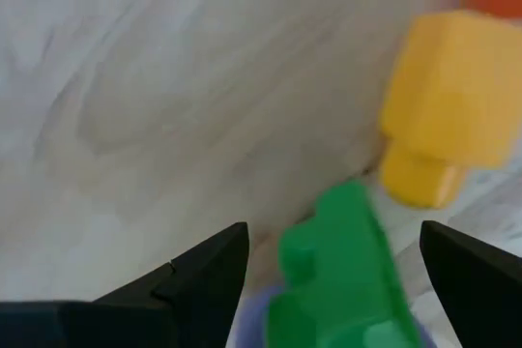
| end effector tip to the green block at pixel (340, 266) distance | 1.2 cm |
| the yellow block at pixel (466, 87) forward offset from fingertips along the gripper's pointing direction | 0.6 cm |
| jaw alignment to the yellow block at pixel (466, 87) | Right by 4.2 cm and up by 4.8 cm |
